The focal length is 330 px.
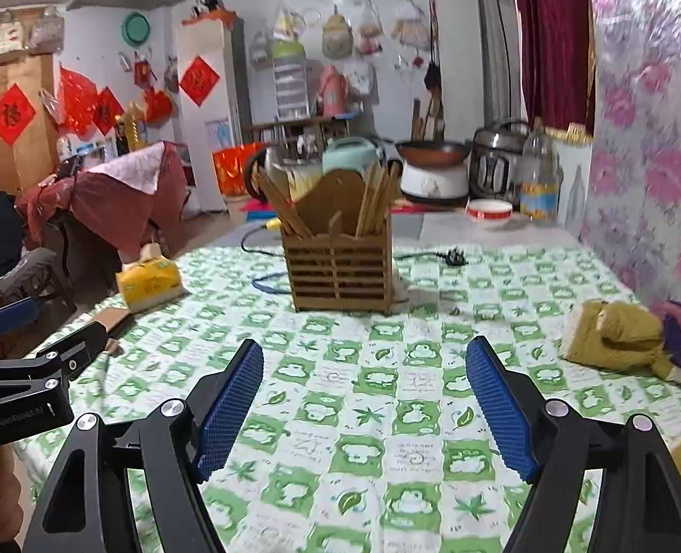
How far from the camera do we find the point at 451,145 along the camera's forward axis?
1.000m

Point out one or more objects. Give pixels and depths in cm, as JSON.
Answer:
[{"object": "bowl", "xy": [490, 213], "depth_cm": 72.6}]

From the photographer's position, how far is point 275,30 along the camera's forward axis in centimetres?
208.1

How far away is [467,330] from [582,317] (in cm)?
14.9

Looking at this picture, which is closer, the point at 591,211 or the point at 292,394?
the point at 292,394

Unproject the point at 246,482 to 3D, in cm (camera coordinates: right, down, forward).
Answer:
(-8.1, 17.2, 22.2)

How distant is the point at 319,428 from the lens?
0.279 m

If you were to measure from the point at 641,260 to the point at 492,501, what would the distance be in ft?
1.875

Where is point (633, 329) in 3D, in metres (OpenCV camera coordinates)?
(0.311, 0.064, 0.238)

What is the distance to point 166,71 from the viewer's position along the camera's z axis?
90.67 inches

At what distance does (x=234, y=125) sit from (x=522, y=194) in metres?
2.320

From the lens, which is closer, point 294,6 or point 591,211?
point 591,211

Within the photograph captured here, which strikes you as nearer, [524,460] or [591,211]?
[524,460]

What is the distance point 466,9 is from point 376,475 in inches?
101.86

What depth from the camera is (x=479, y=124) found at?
2.021 m

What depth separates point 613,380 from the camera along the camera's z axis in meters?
0.248

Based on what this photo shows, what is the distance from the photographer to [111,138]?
5.159 ft

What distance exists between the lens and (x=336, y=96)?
1997mm
